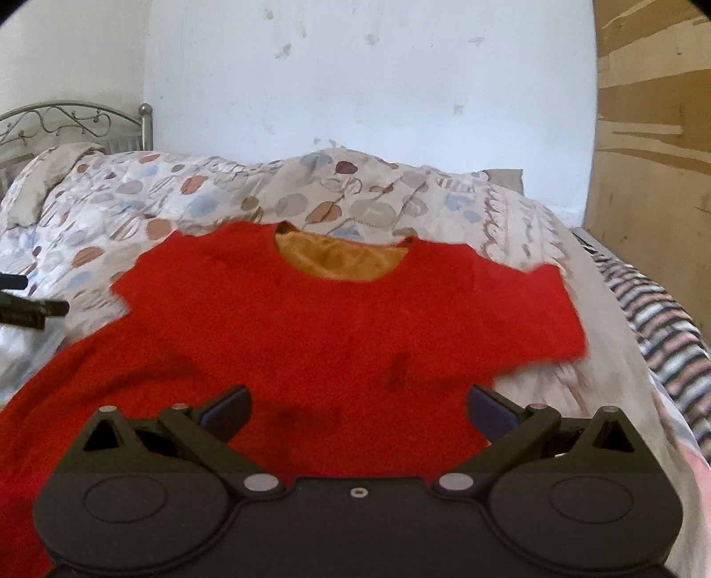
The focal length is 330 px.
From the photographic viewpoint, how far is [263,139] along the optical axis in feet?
4.489

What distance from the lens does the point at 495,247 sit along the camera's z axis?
0.431 metres

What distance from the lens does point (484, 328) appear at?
0.823 ft

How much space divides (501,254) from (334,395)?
13.04 inches

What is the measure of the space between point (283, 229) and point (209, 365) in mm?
259

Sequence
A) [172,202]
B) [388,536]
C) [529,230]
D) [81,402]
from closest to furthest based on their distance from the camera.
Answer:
[388,536]
[81,402]
[529,230]
[172,202]

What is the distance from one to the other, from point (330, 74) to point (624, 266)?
129.9 cm

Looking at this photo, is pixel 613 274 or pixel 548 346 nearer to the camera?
pixel 548 346

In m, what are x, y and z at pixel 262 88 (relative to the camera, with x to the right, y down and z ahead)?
(-0.447, -1.008, 1.249)

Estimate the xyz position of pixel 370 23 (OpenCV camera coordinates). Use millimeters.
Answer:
(45, -1186, 1018)

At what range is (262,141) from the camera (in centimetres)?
137.1

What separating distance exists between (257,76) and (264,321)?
59.19 inches

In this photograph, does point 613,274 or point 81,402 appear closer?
point 81,402

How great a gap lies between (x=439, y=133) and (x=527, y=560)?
54.98 inches

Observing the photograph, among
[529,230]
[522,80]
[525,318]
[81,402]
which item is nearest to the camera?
[81,402]

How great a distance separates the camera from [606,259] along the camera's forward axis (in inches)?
22.21

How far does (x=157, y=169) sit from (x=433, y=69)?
3.555 feet

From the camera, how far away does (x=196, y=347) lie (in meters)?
0.229

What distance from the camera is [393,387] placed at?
0.639 feet

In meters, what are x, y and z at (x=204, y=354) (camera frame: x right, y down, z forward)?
(-0.113, 0.034, 0.222)

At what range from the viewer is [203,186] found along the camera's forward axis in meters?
0.542

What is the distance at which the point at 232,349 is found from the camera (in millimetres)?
225

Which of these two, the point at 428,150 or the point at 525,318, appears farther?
the point at 428,150
